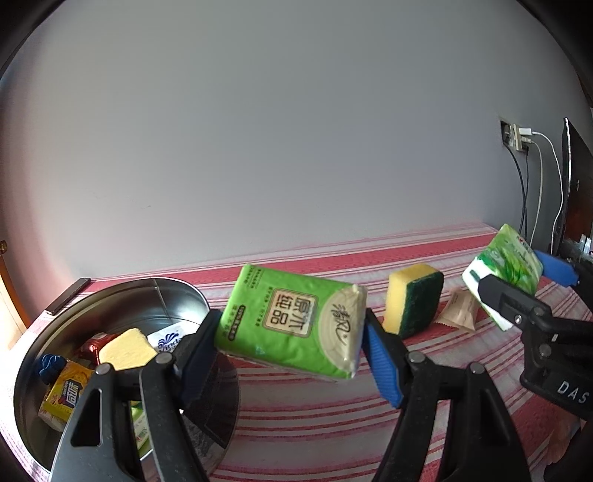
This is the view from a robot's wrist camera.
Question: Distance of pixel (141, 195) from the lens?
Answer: The range from the camera to pixel (141, 195) is 14.1in.

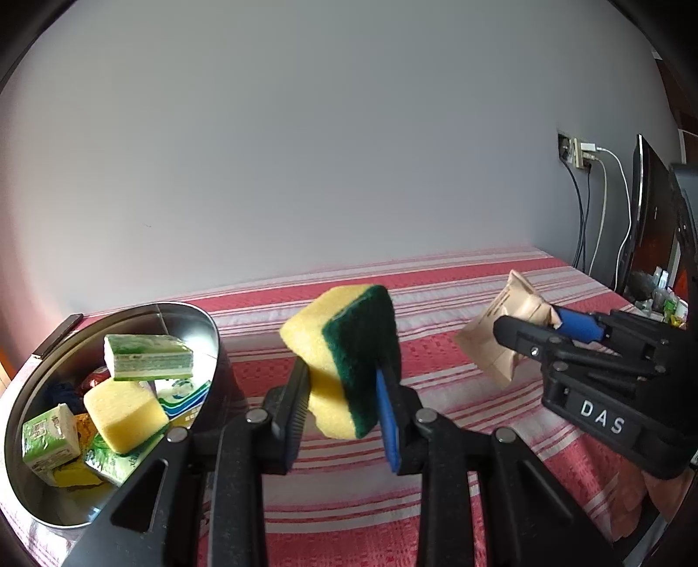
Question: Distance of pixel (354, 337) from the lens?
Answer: The range from the camera to pixel (354, 337) is 4.1in.

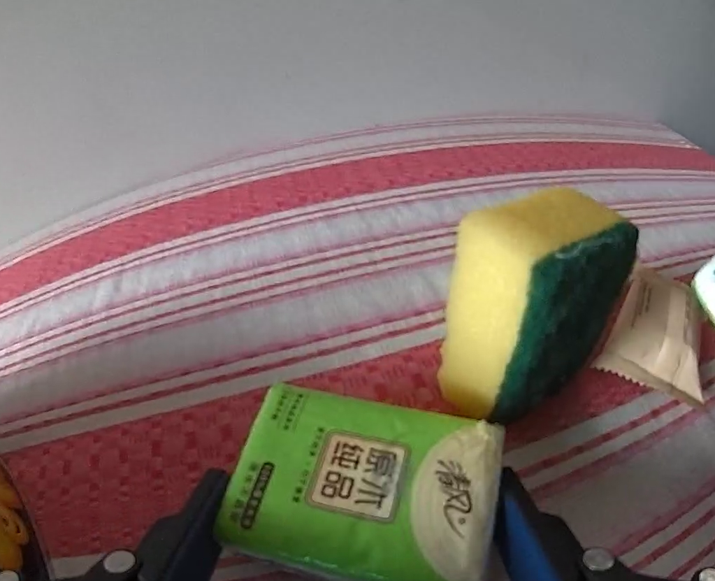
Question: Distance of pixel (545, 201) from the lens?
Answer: The range from the camera to pixel (545, 201) is 4.2in.

